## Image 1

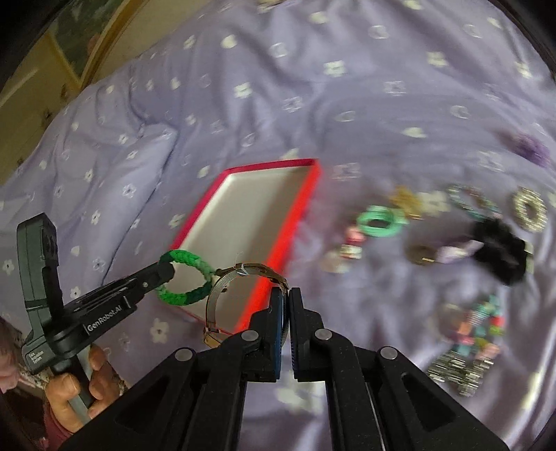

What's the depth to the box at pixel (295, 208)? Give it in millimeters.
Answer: 281
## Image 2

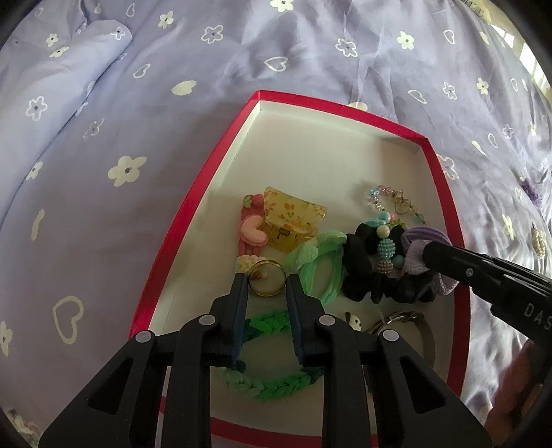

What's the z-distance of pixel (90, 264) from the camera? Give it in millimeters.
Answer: 124
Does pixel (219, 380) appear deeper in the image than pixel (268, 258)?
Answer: No.
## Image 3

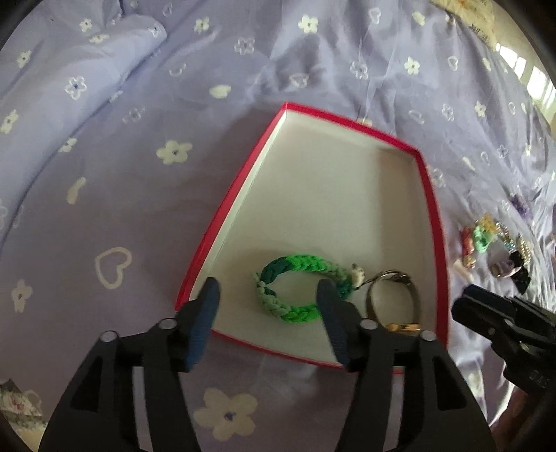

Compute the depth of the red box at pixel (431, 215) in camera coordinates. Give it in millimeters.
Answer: 193
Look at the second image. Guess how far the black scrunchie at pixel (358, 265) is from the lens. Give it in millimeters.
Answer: 119
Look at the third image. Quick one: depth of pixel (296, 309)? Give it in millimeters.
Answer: 142
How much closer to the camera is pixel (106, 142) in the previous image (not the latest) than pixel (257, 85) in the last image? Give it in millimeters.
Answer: 119
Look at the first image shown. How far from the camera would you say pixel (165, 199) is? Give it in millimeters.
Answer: 542
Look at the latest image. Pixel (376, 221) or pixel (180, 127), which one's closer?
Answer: pixel (376, 221)
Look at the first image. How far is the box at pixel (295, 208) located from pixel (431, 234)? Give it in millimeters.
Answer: 175
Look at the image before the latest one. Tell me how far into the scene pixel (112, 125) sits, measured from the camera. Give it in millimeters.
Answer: 207
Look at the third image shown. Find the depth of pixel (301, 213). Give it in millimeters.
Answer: 197
